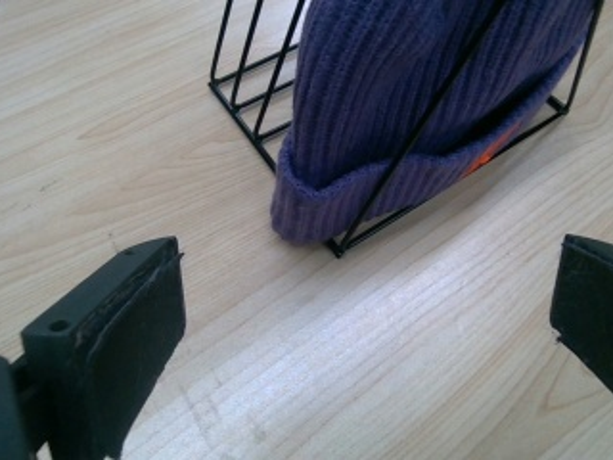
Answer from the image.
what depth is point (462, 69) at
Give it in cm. 15 cm
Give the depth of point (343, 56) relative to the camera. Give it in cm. 14 cm
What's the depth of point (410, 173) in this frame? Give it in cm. 20 cm
